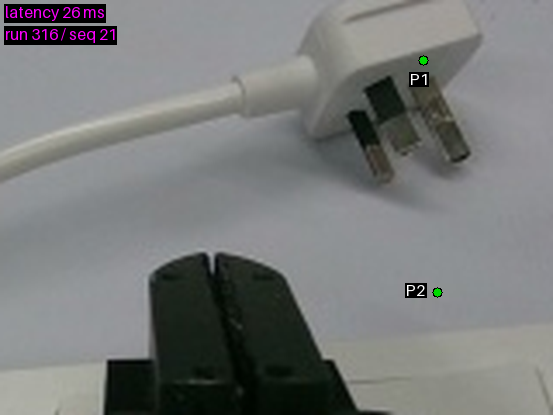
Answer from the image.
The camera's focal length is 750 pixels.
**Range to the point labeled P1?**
0.17 m.

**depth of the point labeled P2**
0.16 m.

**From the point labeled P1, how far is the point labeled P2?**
0.05 m.

